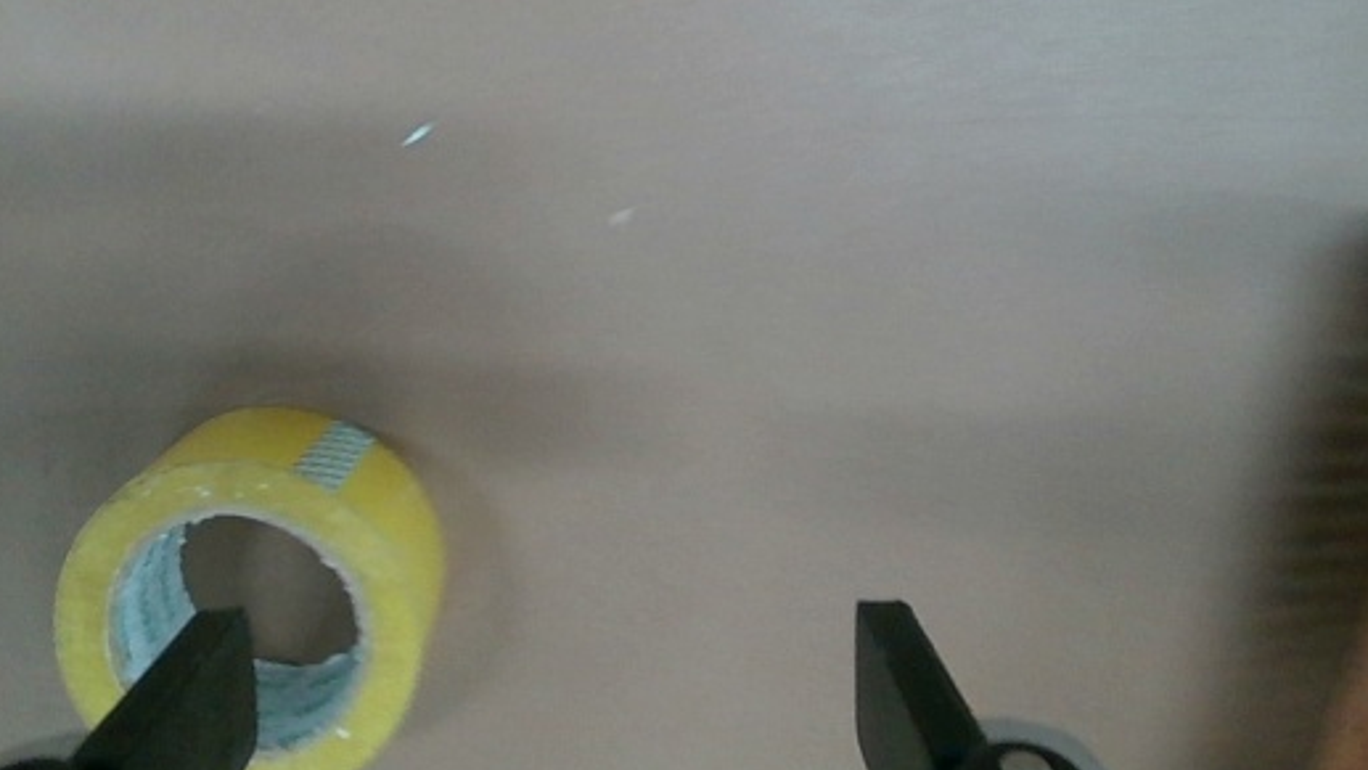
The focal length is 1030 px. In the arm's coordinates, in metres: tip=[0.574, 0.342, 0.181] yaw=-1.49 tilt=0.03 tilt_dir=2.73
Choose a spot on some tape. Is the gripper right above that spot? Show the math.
Tape: at (302, 472)
Where the gripper would land: (591, 375)
Error right in the picture ≈ -0.078 m
Error up in the picture ≈ -0.017 m
Picture right, in the arm's axes = (cos(yaw), sin(yaw)) = (cos(-1.49), sin(-1.49)) = (0.081, -0.997)
Picture up, in the arm's axes = (-sin(yaw), cos(yaw)) = (0.997, 0.081)
Move = error right * picture right + error up * picture up = -0.078 * (0.081, -0.997) + (-0.017) * (0.997, 0.081) = (-0.023, 0.076) m
Target = tip + move = (0.574, 0.342) + (-0.023, 0.076) = (0.551, 0.418) m
Length of the move = sqrt((-0.023)^2 + 0.076^2) = 0.079 m
Lined up (within 0.02 m)? 0.079 >= 0.02, so no
